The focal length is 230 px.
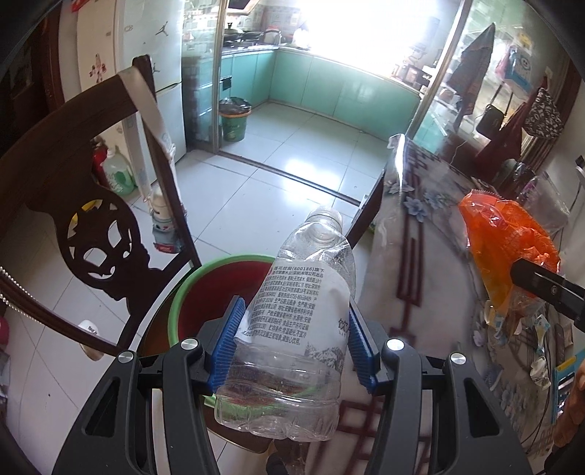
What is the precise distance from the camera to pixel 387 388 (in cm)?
6.0

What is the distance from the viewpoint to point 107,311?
78.1cm

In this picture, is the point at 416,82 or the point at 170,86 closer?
the point at 170,86

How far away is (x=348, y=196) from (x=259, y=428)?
1575 mm

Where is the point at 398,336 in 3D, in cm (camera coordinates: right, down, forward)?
(12.8, 11.0, 23.6)

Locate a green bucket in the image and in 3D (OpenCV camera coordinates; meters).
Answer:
(234,121), at (-0.464, -0.994, 1.548)

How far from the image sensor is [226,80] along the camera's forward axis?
1475 mm

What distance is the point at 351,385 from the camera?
0.659ft

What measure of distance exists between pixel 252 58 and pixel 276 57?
54.7cm

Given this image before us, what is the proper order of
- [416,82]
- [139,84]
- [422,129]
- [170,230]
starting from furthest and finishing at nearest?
[416,82], [422,129], [170,230], [139,84]

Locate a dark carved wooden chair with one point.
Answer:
[99,234]

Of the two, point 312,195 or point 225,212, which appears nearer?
point 225,212

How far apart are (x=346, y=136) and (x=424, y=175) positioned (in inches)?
76.48

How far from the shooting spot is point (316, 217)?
16.6 centimetres

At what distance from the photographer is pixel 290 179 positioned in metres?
1.524

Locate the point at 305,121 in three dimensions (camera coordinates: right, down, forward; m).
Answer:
(0.141, -1.355, 2.176)

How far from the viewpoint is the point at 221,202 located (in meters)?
1.289

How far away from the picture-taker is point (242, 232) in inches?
46.92

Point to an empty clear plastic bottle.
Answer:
(304, 314)

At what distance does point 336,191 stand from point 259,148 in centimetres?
73.2
